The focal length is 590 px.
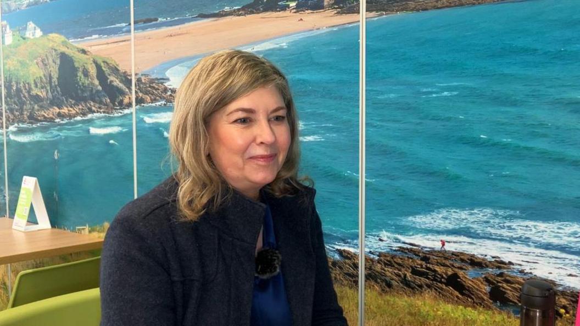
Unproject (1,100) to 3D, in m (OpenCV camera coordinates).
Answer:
(-2.08, -0.45, 4.24)

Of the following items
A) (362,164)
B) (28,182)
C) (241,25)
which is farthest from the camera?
(28,182)

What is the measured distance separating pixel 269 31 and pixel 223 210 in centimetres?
148

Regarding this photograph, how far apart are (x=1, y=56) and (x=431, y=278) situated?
3.50 metres

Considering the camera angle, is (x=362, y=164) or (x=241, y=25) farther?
(x=241, y=25)

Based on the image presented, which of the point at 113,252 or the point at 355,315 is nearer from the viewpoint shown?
the point at 113,252

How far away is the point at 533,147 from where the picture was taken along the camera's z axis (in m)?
1.90

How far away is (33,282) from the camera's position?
2168mm

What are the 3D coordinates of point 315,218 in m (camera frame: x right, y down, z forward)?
(0.07, 0.15, 1.54)

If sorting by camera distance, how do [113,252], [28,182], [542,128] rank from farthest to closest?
[28,182] > [542,128] > [113,252]

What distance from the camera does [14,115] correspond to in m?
4.12

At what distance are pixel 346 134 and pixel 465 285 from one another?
72 cm

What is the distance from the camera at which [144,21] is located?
315 cm

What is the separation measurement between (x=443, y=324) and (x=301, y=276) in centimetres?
91

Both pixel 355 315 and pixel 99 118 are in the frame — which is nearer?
pixel 355 315

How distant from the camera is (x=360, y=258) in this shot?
2.31 m

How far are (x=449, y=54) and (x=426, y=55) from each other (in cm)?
9

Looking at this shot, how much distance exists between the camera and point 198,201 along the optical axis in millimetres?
1256

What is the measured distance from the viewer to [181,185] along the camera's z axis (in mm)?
1277

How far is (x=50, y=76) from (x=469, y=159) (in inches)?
114

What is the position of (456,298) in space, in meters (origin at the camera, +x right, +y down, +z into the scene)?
(0.58, 0.47, 2.05)

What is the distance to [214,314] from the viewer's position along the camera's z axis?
48.4 inches

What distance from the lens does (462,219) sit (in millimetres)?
2035
